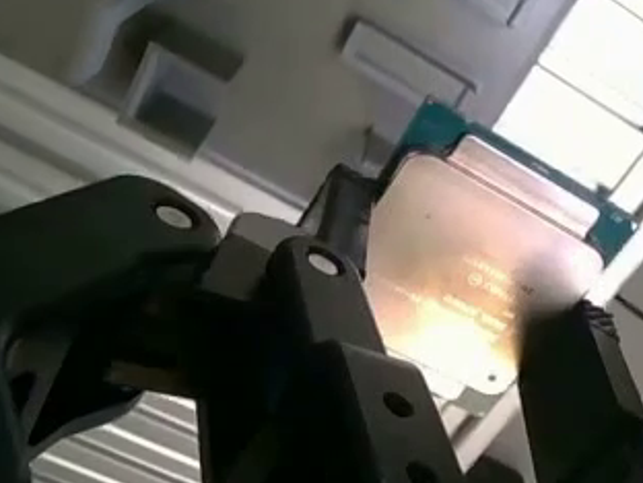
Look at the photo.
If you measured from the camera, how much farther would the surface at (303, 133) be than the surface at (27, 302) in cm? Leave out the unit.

29.2

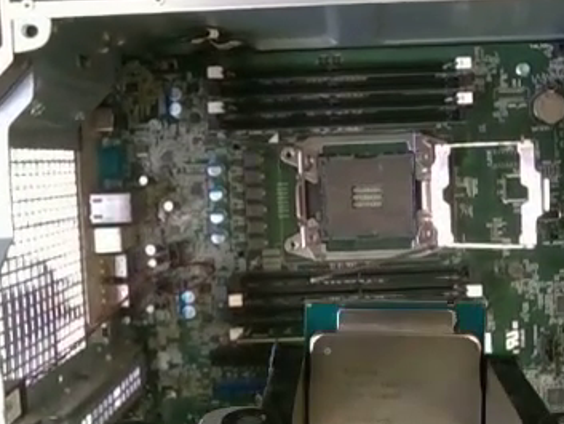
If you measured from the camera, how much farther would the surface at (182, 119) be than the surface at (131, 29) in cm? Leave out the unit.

6.9

